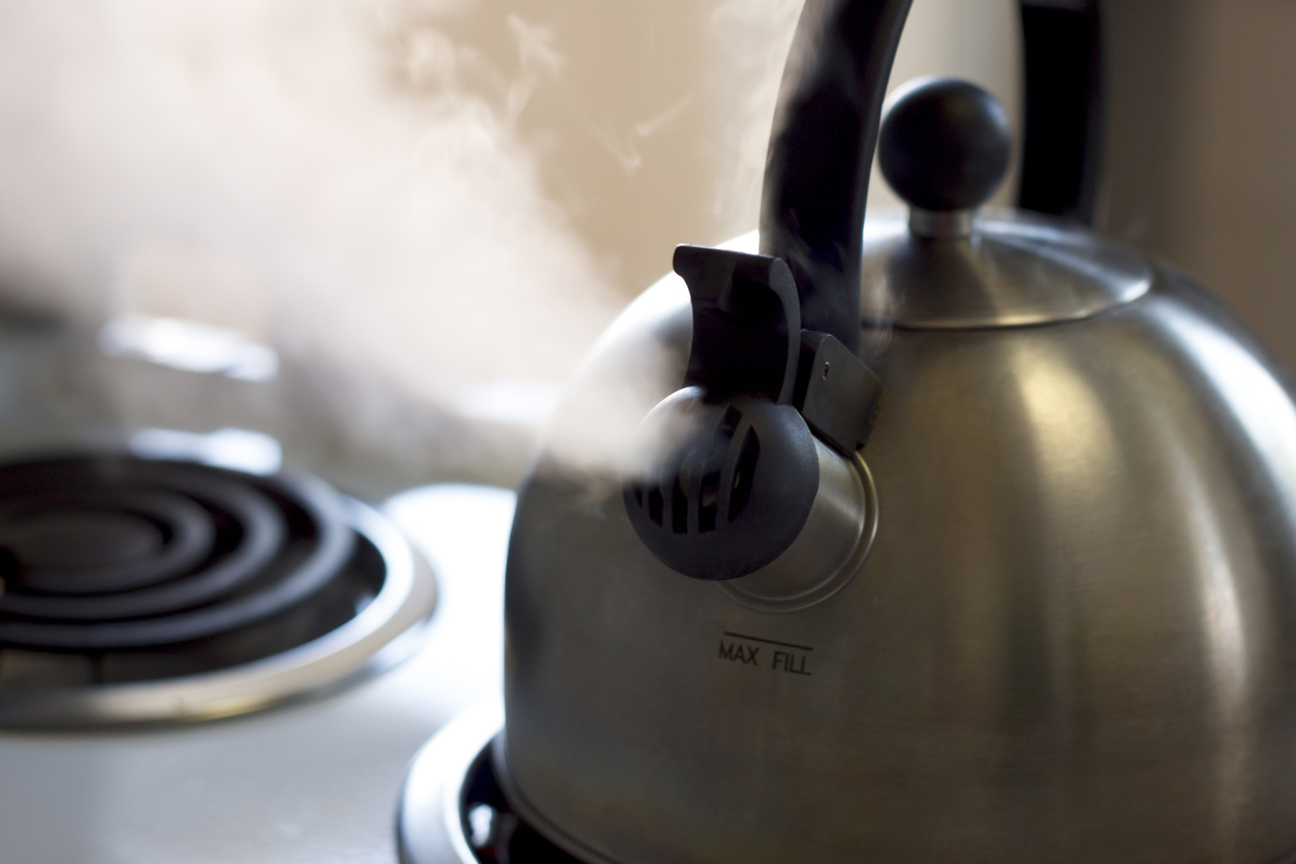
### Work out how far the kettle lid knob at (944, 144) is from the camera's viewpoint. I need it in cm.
45.1 centimeters

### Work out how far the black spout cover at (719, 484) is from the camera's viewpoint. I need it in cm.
37.0 centimeters

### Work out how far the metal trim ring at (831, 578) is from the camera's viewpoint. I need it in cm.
41.1 centimeters

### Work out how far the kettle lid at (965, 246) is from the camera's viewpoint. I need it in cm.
45.6 centimeters

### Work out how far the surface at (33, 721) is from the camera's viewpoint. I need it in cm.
56.5 centimeters

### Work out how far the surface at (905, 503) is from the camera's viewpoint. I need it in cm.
41.0 centimeters

